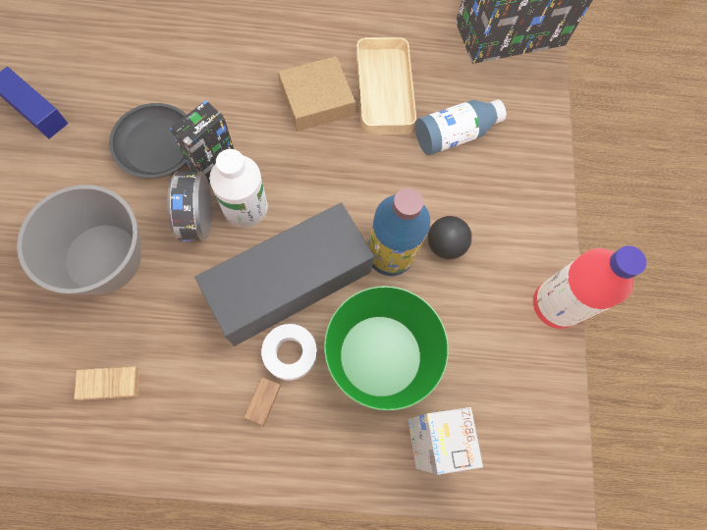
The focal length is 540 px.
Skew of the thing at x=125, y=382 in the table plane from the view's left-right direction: 4°
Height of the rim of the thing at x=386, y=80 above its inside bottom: 0.8 inches
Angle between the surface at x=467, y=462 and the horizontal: 0°
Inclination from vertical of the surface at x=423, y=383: 16°
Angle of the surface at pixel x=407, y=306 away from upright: 15°
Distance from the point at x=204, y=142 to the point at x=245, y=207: 3.5 inches
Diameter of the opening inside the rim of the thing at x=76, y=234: 4.8 inches
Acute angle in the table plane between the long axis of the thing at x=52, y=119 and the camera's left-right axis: 40°
